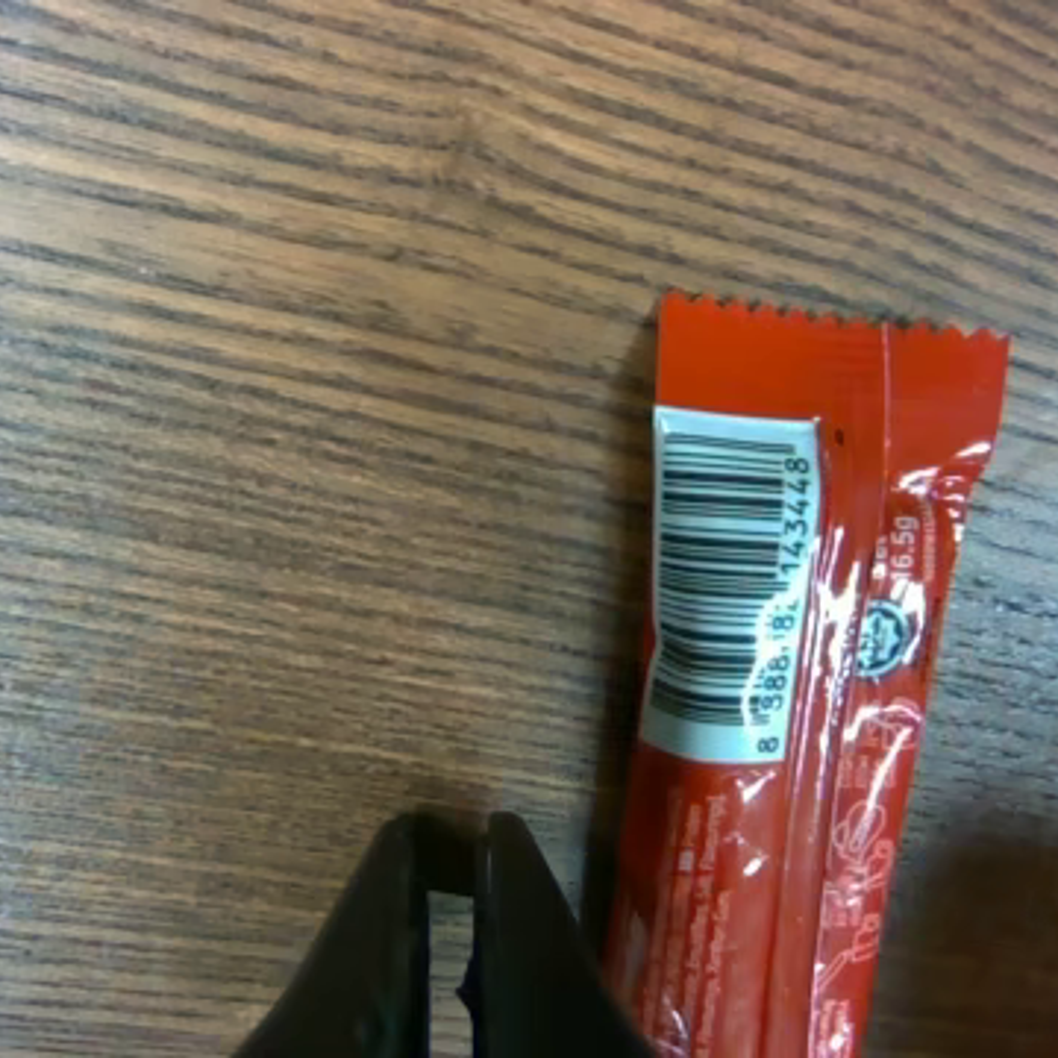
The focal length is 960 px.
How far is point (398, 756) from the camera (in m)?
0.095
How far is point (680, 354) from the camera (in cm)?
8.6
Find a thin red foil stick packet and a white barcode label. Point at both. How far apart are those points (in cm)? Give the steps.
Thin red foil stick packet: pixel (771, 377), depth: about 8.5 cm
White barcode label: pixel (739, 468), depth: about 8.4 cm
Gap in the image plane: about 0.9 cm
Depth gap = 8.5 - 8.4 = 0.1 cm
Distance = sqrt(gap in the image plane^2 + depth gap^2) = sqrt(0.9^2 + 0.1^2) = 0.9 cm
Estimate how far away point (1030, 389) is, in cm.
9.7
